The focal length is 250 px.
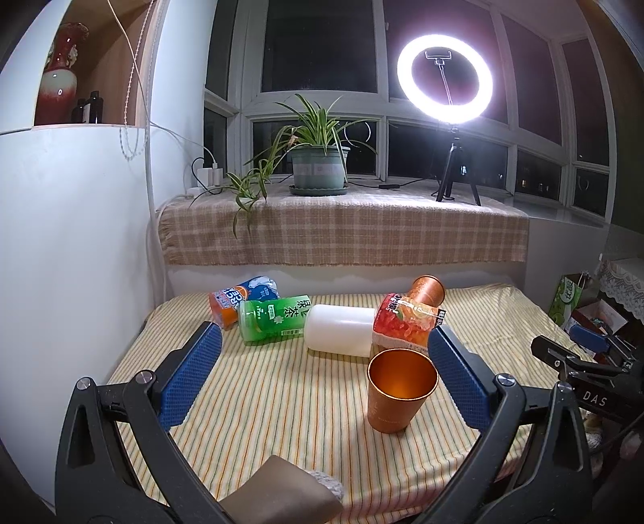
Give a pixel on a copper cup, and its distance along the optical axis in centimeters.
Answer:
(397,389), 25.1 centimeters

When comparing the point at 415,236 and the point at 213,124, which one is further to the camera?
the point at 213,124

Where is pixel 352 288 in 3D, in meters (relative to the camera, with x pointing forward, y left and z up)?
(0.538, -0.065, -0.074)

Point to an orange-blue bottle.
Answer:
(242,296)

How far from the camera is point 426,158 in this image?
1.169 meters

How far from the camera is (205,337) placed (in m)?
0.091

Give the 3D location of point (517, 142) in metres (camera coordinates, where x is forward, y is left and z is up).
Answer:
(1.073, -1.224, 0.705)

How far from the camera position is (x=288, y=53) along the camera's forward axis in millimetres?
946

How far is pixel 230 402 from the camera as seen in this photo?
256 millimetres

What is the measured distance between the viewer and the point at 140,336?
349 millimetres

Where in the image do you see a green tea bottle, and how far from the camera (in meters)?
[276, 316], 0.364 meters

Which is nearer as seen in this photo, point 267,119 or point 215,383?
point 215,383

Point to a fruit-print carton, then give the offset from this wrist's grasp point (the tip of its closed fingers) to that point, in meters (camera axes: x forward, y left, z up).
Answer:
(405, 324), offset (0.184, -0.112, -0.060)

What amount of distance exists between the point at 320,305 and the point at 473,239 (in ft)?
1.312

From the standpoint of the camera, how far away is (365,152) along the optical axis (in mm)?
1171

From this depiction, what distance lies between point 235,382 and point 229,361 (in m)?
0.045

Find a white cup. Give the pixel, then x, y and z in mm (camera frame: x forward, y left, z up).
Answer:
(340,328), at (323, -24, -99)

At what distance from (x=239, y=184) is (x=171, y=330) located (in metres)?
0.304

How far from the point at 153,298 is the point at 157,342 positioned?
0.582 feet

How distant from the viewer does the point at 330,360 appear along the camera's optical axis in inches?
13.35

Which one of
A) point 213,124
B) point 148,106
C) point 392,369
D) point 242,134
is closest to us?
point 392,369

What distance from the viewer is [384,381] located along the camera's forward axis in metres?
0.248
